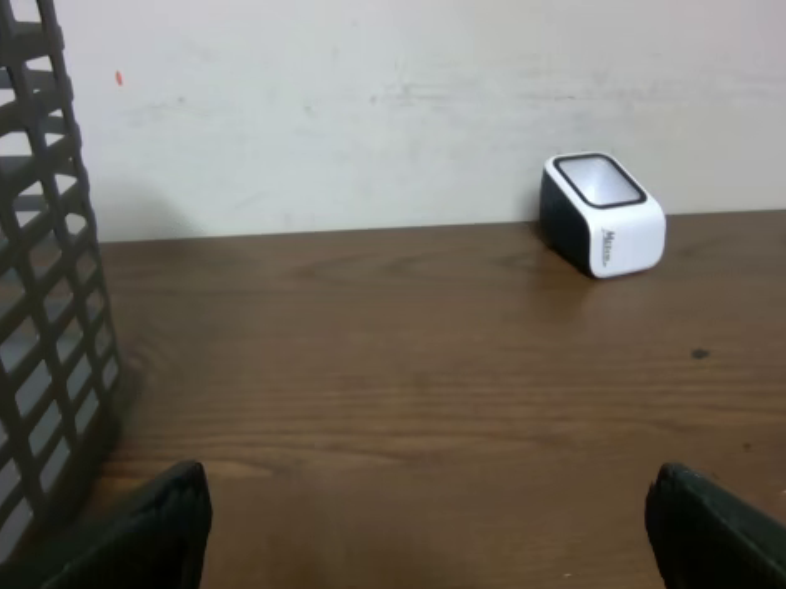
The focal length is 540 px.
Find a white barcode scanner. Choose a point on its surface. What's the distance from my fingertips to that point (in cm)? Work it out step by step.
Where the fingertips would meet: at (419, 491), depth: about 9.5 cm
White barcode scanner: at (600, 213), depth: about 49.4 cm
Forward = object depth - fingertip depth = 49.4 - 9.5 = 39.9 cm
Right of the fingertips: about 16.1 cm
Down from the fingertips: about -11.3 cm
Straight-line distance = sqrt(forward^2 + right^2 + down^2) = sqrt(39.9^2 + 16.1^2 + (-11.3)^2) = 44.5 cm
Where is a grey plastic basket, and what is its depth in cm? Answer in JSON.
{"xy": [0, 331], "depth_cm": 20.6}
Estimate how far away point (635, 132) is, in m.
0.611
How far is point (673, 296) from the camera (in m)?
0.491
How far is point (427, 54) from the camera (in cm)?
54.3
